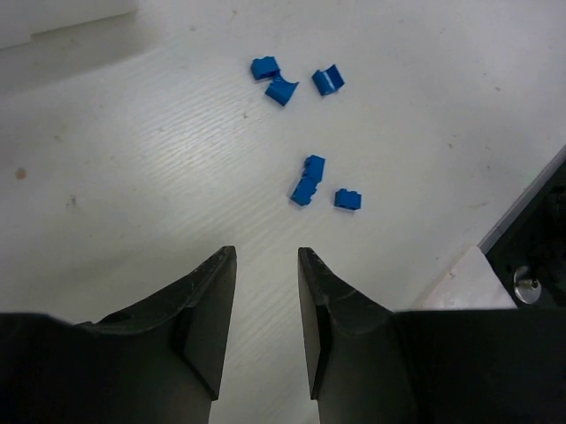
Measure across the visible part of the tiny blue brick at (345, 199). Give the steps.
Real span: about 1.7 cm
Opposite edges: (335, 197), (360, 202)
Span in the image = sqrt((360 - 335)^2 + (202 - 197)^2) = 25 px
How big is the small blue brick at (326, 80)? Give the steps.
Real span: about 1.8 cm
Opposite edges: (317, 86), (340, 74)
Span in the image = sqrt((340 - 317)^2 + (86 - 74)^2) = 26 px
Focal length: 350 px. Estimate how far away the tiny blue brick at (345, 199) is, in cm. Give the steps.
Depth = focal length * real span / span in the image = 350 * 1.7 / 25 = 23.8 cm
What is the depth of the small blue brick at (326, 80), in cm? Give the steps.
Depth = focal length * real span / span in the image = 350 * 1.8 / 26 = 24.2 cm
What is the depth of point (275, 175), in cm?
21.8
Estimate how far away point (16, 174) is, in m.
0.17
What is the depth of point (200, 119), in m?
0.21
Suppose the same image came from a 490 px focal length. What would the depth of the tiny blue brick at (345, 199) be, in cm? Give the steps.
Depth = focal length * real span / span in the image = 490 * 1.7 / 25 = 33.3 cm
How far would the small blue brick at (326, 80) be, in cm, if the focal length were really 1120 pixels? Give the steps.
Depth = focal length * real span / span in the image = 1120 * 1.8 / 26 = 77.5 cm
